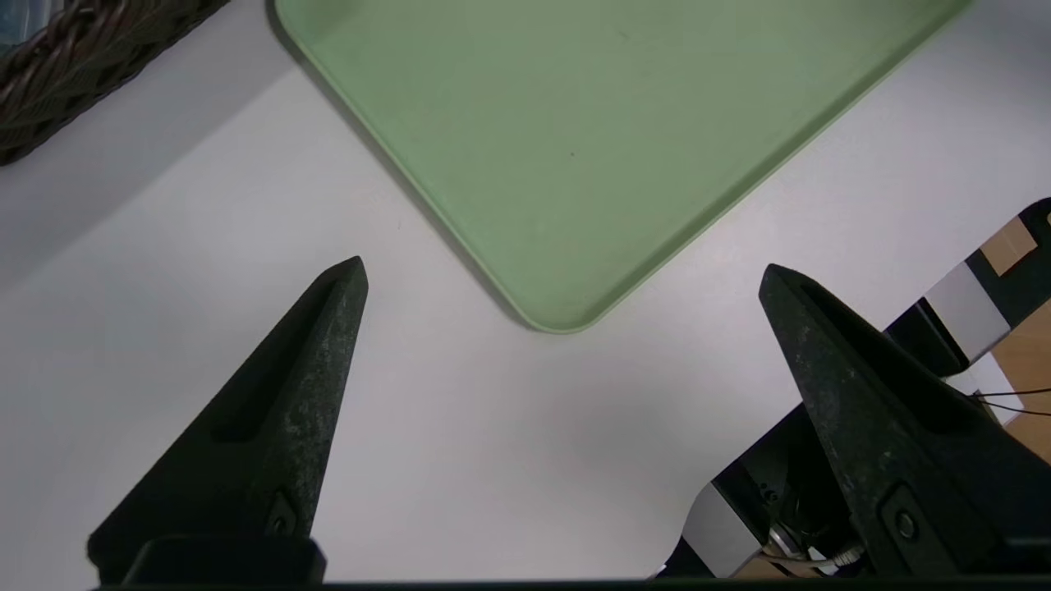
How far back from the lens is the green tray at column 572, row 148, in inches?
around 12.8 in

